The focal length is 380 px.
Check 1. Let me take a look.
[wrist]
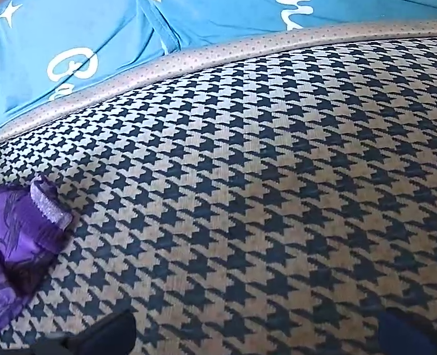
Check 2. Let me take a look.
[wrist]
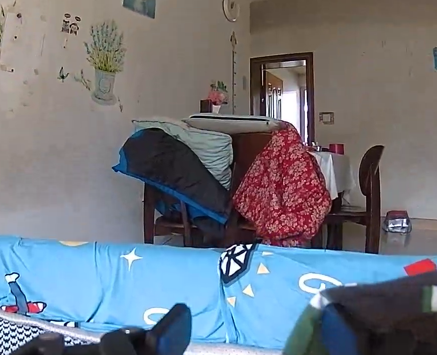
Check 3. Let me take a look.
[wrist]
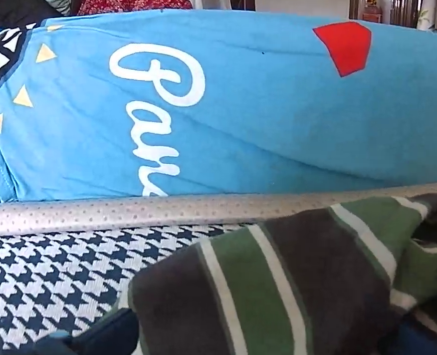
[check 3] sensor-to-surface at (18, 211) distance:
12 inches.
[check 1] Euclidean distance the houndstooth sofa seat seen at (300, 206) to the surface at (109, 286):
5 inches.
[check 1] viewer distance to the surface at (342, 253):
8 inches.
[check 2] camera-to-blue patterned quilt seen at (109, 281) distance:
28 inches.
